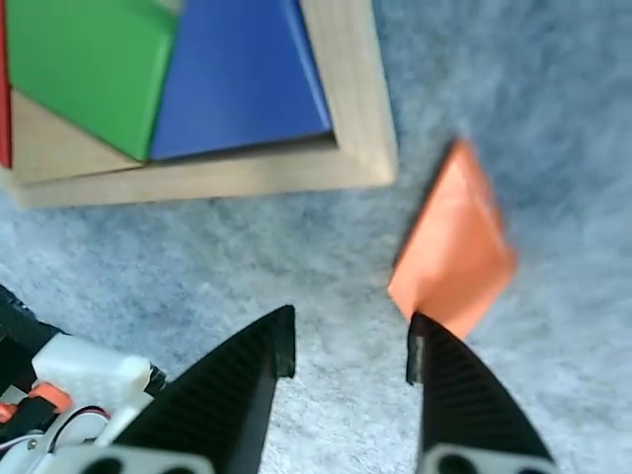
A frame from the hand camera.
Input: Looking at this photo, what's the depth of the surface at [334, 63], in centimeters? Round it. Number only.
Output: 8
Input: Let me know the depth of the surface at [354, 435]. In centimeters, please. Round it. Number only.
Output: 19
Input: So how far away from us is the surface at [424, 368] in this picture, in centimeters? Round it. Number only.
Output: 10
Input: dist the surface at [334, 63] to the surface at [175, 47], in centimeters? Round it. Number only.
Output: 3
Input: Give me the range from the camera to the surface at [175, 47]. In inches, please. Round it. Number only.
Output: 3
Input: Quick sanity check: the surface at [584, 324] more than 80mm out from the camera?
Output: yes
